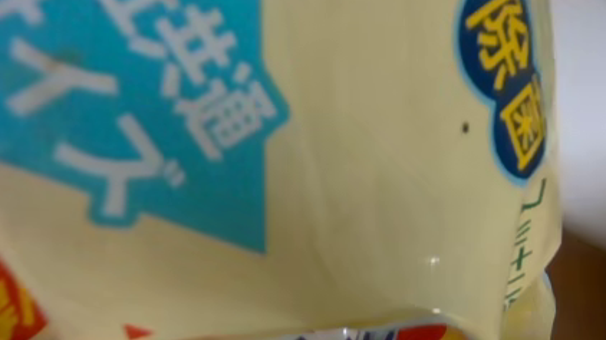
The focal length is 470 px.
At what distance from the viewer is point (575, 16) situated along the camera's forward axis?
43.7 centimetres

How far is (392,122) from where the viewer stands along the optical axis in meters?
0.069

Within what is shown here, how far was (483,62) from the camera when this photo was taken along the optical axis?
0.076 meters

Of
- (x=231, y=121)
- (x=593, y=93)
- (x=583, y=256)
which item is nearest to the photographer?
(x=231, y=121)

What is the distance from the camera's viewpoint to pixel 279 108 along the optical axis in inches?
2.46

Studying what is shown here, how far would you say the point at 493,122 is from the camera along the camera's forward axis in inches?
3.09

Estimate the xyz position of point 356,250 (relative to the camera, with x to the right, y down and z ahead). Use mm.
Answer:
(8, 12, 70)

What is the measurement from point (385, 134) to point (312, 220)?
0.055ft

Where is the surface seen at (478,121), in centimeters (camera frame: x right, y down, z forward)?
(3.0, -0.8, 7.7)

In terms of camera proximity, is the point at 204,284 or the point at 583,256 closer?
the point at 204,284

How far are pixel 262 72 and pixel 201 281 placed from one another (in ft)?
0.098

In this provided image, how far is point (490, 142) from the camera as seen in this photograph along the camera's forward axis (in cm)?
7.8

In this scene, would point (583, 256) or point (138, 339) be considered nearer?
point (138, 339)

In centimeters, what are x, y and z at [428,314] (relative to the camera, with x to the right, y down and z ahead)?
(2.1, 2.4, 7.5)

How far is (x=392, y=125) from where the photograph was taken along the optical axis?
0.069 m

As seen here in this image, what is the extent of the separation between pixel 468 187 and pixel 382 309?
0.025m

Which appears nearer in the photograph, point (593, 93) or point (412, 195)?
point (412, 195)

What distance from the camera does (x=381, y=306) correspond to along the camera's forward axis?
72mm

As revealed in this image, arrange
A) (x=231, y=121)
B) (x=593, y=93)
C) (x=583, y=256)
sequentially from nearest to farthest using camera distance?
1. (x=231, y=121)
2. (x=593, y=93)
3. (x=583, y=256)

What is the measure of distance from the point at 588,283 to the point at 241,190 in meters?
1.044

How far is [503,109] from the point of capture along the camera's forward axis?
0.079 m

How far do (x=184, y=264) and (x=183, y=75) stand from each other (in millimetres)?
25
